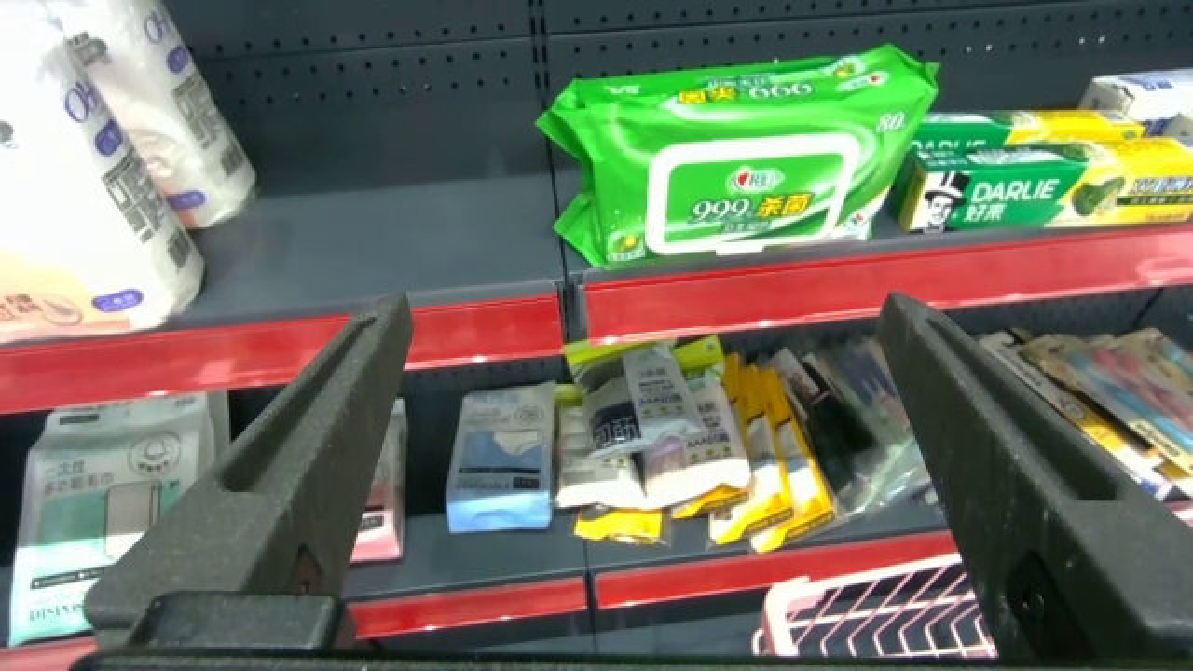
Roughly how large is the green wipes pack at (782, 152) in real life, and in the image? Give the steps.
True size ≈ 18.8 cm
Opposite edges: (584, 175), (910, 138)
Size in the image = √((910 - 584)² + (175 - 138)²) = 328 px
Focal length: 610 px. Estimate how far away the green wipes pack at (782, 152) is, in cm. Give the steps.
Distance = focal length × true size / size in the image = 610 × 18.8 / 328 = 35.0 cm
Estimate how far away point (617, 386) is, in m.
0.764
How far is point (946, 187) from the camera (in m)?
0.384
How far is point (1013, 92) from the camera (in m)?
0.588
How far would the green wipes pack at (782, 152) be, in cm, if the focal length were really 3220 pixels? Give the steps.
Distance = focal length × true size / size in the image = 3220 × 18.8 / 328 = 184.6 cm
